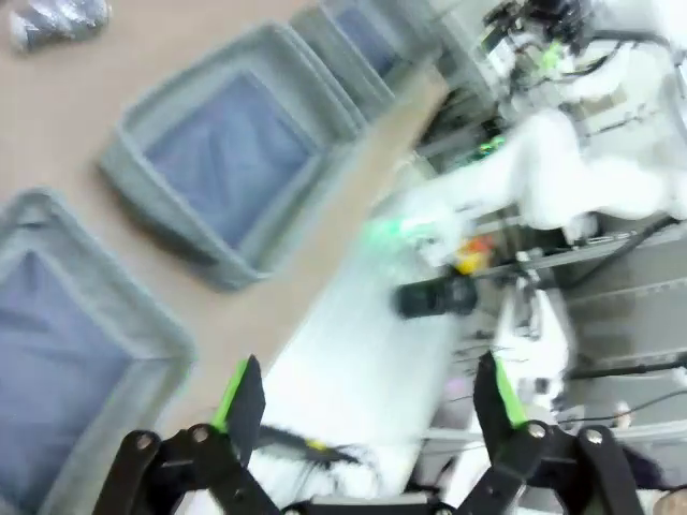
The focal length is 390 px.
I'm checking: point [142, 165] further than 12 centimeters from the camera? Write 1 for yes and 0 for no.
1
